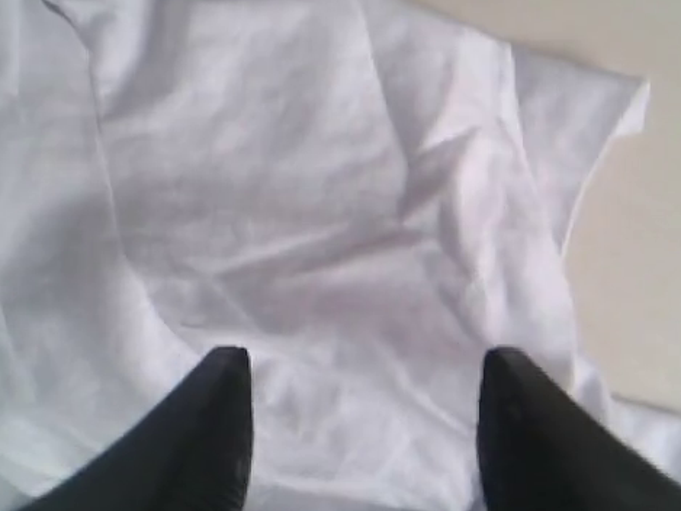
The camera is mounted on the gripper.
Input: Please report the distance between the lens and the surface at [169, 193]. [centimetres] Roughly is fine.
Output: The surface at [169, 193] sits about 23 centimetres away.
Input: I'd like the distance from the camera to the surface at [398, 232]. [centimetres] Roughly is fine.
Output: Estimated at 24 centimetres.
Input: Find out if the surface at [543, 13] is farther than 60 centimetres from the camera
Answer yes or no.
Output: No.
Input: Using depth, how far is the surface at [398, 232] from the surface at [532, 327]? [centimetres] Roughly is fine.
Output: Around 6 centimetres.
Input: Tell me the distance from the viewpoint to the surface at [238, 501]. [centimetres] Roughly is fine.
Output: I'd say 11 centimetres.
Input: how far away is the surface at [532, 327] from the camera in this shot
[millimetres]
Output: Its depth is about 245 millimetres.
